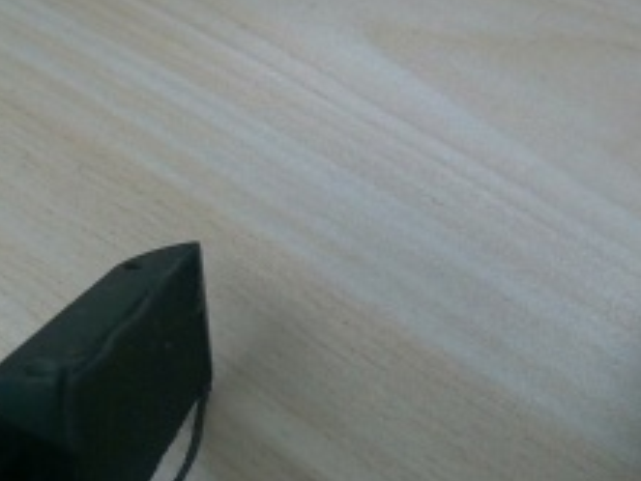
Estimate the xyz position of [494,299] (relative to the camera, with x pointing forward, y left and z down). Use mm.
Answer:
(106, -30, 10)

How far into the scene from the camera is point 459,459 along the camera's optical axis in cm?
9.6

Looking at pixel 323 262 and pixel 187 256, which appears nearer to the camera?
pixel 187 256

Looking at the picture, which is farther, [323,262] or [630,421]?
[323,262]

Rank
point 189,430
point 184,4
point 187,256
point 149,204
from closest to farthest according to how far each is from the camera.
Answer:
point 187,256, point 189,430, point 149,204, point 184,4

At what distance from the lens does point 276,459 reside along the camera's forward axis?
0.332 ft

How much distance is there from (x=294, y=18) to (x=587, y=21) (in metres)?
0.07

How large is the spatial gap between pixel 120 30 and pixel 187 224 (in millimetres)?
56

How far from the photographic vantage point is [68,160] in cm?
13.5

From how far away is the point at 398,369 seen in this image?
4.10 inches

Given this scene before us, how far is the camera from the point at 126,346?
71 mm

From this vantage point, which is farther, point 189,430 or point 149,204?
point 149,204

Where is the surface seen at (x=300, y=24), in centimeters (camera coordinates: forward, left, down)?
(14.3, 0.4, -4.9)

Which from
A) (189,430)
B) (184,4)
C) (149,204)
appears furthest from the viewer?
(184,4)

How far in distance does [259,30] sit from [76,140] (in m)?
0.04

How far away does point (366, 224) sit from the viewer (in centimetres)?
11.7

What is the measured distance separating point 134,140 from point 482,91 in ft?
0.24

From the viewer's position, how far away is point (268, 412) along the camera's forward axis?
0.10 m

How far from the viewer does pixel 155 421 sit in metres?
0.08

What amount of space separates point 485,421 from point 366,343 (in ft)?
0.08

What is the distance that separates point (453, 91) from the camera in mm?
128

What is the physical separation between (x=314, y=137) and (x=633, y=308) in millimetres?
68

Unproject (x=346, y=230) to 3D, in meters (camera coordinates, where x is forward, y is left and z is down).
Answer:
(0.117, -0.005, -0.002)
